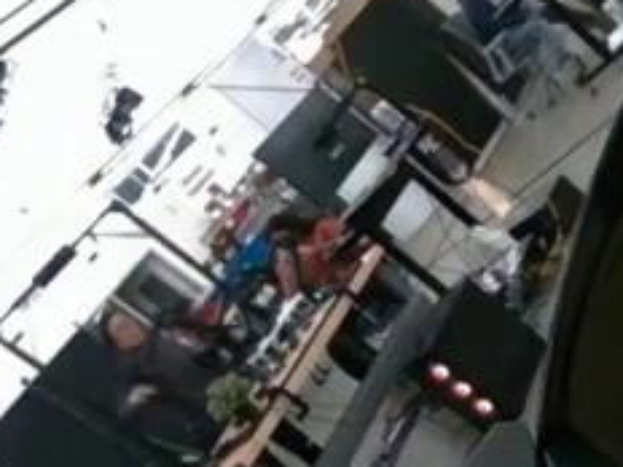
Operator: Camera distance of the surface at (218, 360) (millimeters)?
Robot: Approximately 3863 mm.
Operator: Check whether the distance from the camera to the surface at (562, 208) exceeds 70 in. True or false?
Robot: True.
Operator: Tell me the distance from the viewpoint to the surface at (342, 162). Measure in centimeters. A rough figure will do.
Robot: Approximately 449 cm.
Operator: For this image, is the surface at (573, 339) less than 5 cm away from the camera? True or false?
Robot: False.
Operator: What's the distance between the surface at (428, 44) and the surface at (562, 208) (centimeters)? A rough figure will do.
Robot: Approximately 134 cm.
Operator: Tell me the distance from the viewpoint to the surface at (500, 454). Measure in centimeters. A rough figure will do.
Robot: Approximately 9 cm.
